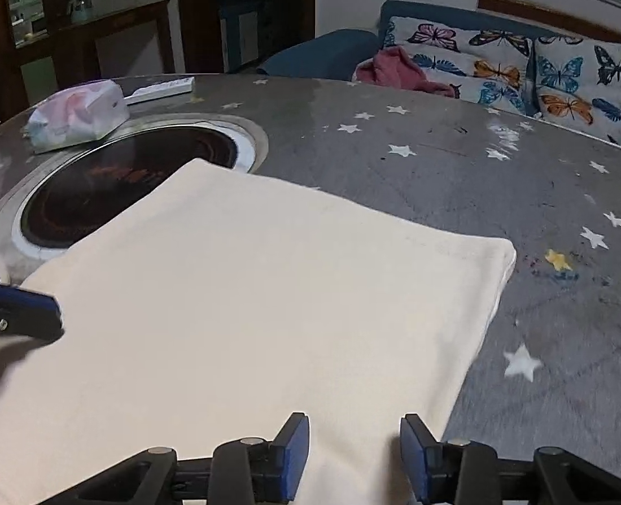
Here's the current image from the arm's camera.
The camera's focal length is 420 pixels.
Between point x=465, y=249 and the table at x=608, y=355, the nearer to the camera turns out to be the table at x=608, y=355.
The cream garment at x=252, y=315 is at a depth of 8.9 in.
Along the camera's viewing axis, point x=141, y=113 is 21.8 in out.
